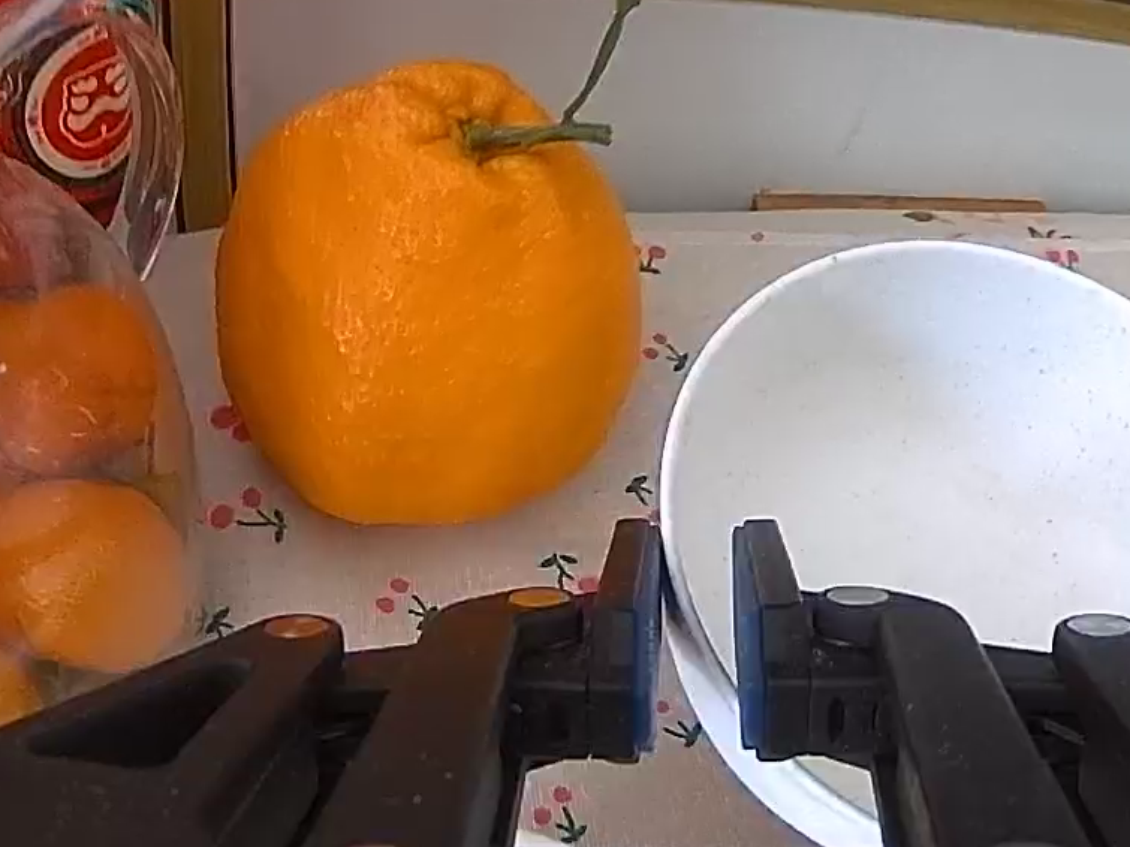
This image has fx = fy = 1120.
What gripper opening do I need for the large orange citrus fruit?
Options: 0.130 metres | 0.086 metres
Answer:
0.086 metres
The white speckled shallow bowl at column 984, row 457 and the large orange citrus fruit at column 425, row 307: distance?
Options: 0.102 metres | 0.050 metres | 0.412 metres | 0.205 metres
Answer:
0.102 metres
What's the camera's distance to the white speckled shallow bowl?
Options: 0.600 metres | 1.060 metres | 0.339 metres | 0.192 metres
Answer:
0.192 metres
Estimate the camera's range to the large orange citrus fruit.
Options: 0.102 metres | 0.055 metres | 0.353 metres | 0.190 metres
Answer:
0.190 metres
